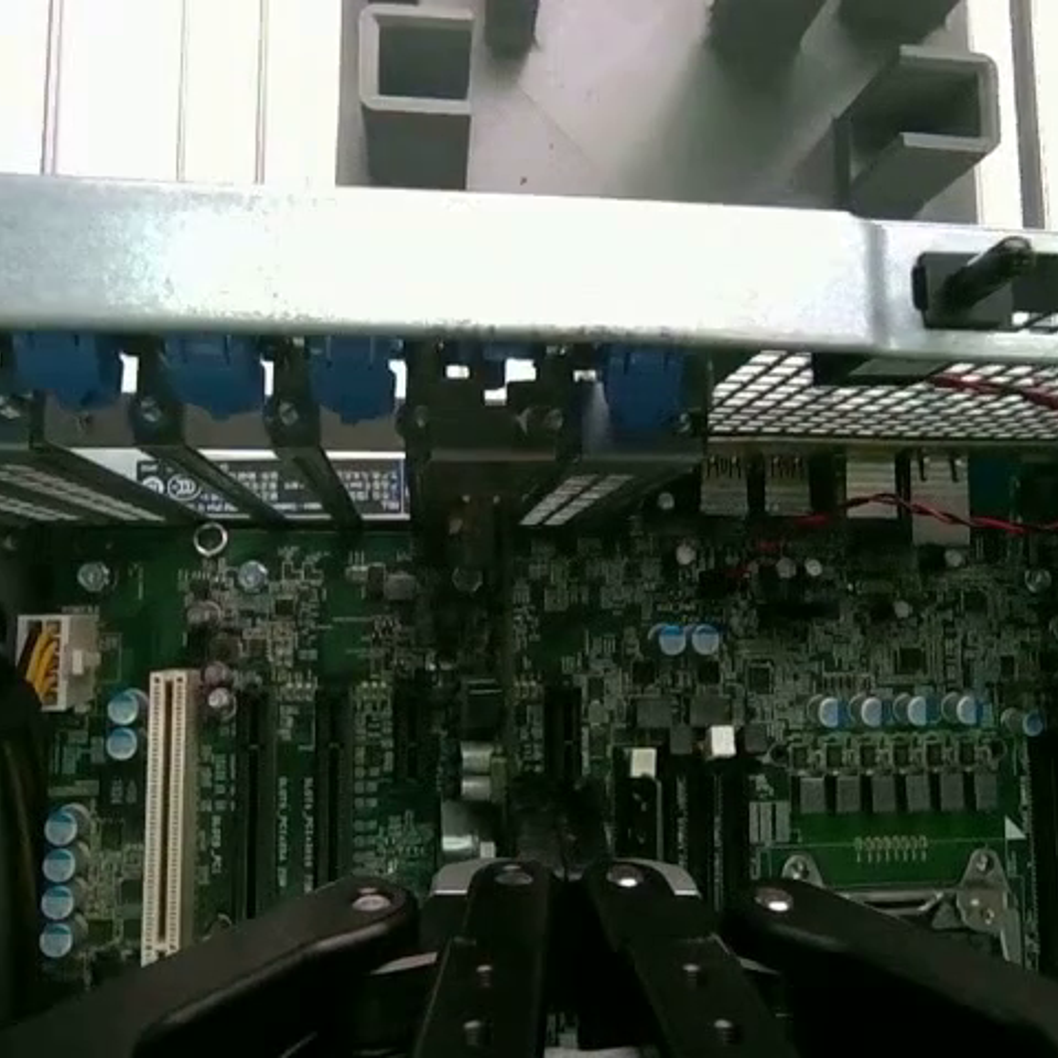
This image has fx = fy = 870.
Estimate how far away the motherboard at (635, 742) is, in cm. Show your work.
Physical span ≈ 27.3 cm
Endpoints: (50, 760), (1042, 731)
Span in the image = √((1042 − 50)² + (760 − 731)²) = 992 px
Depth = focal length × physical span ÷ span in the image = 870 × 27.3 ÷ 992 = 23.9 cm
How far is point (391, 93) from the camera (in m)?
0.244
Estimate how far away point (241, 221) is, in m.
0.091
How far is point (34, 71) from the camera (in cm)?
26.3
